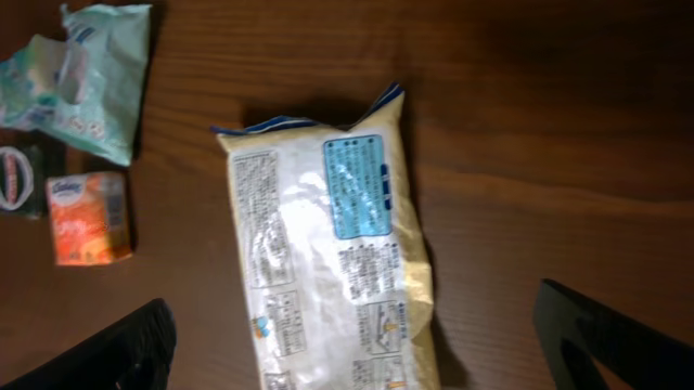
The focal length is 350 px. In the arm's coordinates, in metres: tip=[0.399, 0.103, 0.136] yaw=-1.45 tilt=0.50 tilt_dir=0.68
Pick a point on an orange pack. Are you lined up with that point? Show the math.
Orange pack: at (85, 196)
Spot straight below the gripper: (400, 251)
Error right in the picture ~ -0.244 m
Error up in the picture ~ 0.030 m
Picture right, in the arm's axes = (cos(yaw), sin(yaw)) = (cos(-1.45), sin(-1.45)) = (0.121, -0.993)
Picture up, in the arm's axes = (-sin(yaw), cos(yaw)) = (0.993, 0.121)
Move = error right * picture right + error up * picture up = -0.244 * (0.121, -0.993) + 0.030 * (0.993, 0.121) = (0.000, 0.246) m
Goal = tip + move = (0.399, 0.103) + (0.000, 0.246) = (0.399, 0.349) m
Distance to move = sqrt(0.000**2 + 0.246**2) = 0.246 m
Lined up (within 0.02 m)? 0.246 >= 0.02, so no
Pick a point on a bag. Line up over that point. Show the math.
Bag: at (333, 255)
Spot straight below the gripper: (400, 251)
Error right in the picture ~ -0.039 m
Error up in the picture ~ -0.003 m
Picture right, in the arm's axes = (cos(yaw), sin(yaw)) = (cos(-1.45), sin(-1.45)) = (0.121, -0.993)
Picture up, in the arm's axes = (-sin(yaw), cos(yaw)) = (0.993, 0.121)
Move = error right * picture right + error up * picture up = -0.039 * (0.121, -0.993) + (-0.003) * (0.993, 0.121) = (-0.008, 0.038) m
Goal = tip + move = (0.399, 0.103) + (-0.008, 0.038) = (0.391, 0.141) m
Distance to move = sqrt((-0.008)**2 + 0.038**2) = 0.039 m
Already lined up (within 0.02 m)? 0.039 >= 0.02, so no
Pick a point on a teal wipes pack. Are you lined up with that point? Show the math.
Teal wipes pack: at (71, 81)
Spot straight below the gripper: (400, 251)
Error right in the picture ~ -0.242 m
Error up in the picture ~ 0.116 m
Picture right, in the arm's axes = (cos(yaw), sin(yaw)) = (cos(-1.45), sin(-1.45)) = (0.121, -0.993)
Picture up, in the arm's axes = (-sin(yaw), cos(yaw)) = (0.993, 0.121)
Move = error right * picture right + error up * picture up = -0.242 * (0.121, -0.993) + 0.116 * (0.993, 0.121) = (0.086, 0.254) m
Goal = tip + move = (0.399, 0.103) + (0.086, 0.254) = (0.485, 0.357) m
Distance to move = sqrt(0.086**2 + 0.254**2) = 0.268 m
Lined up (within 0.02 m)? 0.268 >= 0.02, so no
